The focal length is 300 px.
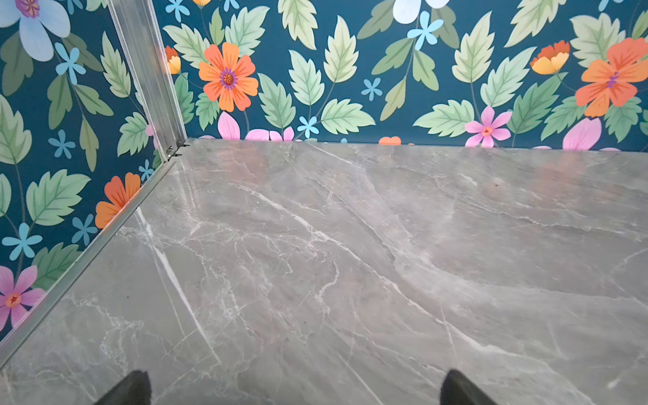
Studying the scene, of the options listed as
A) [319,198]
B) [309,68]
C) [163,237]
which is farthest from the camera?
[309,68]

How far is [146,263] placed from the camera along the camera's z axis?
257mm

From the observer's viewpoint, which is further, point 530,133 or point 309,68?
point 530,133

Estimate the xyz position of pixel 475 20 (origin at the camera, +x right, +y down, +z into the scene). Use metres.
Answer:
(0.182, -0.206, 0.386)

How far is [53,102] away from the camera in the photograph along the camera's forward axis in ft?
0.902

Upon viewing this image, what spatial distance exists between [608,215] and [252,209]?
0.362m

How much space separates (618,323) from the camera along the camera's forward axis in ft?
0.732

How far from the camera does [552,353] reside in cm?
20.3

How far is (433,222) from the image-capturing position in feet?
1.001

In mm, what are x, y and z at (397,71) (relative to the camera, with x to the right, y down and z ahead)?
(96, -166, 419)

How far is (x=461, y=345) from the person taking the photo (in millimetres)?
204

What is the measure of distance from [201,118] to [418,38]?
1.084 feet

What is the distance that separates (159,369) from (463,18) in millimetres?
464

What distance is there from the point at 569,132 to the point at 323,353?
46.6 centimetres

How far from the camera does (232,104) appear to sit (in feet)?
1.478

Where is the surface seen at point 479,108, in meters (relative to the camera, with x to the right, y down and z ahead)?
(0.215, -0.122, 0.440)

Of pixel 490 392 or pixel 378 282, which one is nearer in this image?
pixel 490 392

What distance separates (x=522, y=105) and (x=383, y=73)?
195mm

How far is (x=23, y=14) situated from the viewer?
9.69 inches

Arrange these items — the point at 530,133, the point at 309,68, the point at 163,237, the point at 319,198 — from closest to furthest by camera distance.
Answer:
the point at 163,237
the point at 319,198
the point at 309,68
the point at 530,133

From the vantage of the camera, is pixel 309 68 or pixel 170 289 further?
pixel 309 68

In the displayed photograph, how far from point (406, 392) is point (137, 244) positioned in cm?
26.5

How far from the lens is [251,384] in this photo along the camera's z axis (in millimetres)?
178
